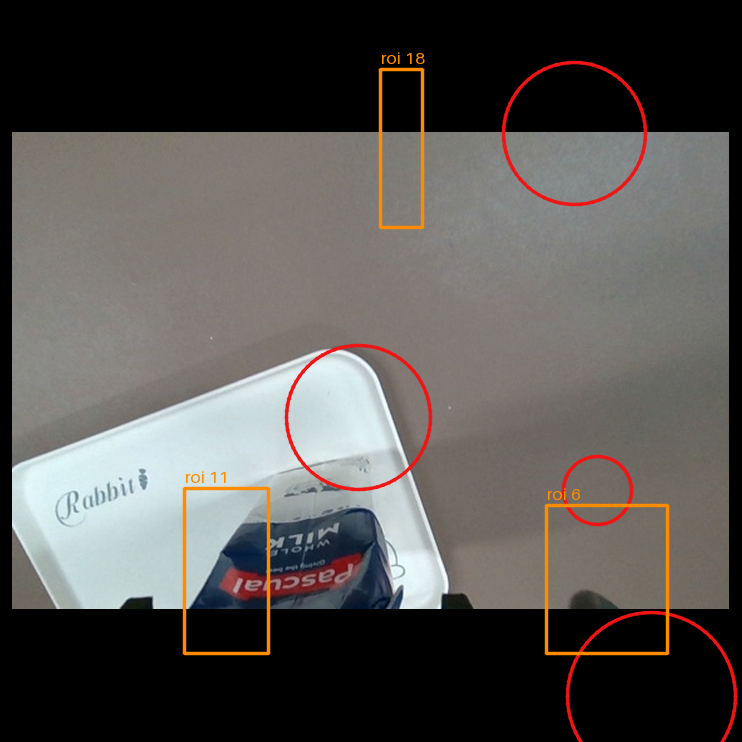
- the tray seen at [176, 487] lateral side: left
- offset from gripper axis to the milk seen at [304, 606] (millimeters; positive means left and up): -2, -1
